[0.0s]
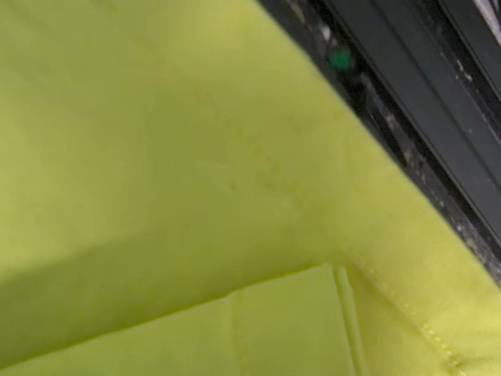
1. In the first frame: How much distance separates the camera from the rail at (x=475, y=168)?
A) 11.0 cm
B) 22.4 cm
A)
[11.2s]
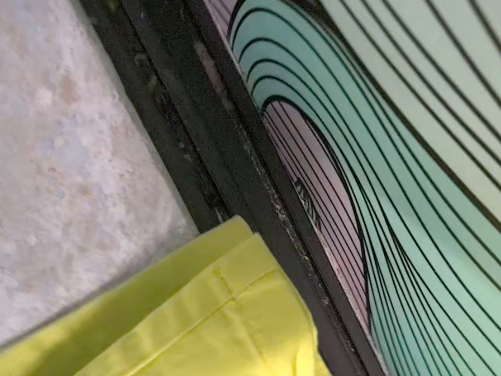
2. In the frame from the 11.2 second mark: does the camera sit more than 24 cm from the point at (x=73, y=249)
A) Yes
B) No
B)
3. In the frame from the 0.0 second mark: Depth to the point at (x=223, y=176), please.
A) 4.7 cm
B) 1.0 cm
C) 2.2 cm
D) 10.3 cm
D)
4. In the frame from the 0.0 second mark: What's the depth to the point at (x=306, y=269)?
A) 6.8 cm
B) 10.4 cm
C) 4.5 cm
B)
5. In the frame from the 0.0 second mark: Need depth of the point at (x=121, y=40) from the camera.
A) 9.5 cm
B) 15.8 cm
A)
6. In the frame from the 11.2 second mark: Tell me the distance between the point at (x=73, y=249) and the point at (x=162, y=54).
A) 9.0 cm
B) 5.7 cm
A)
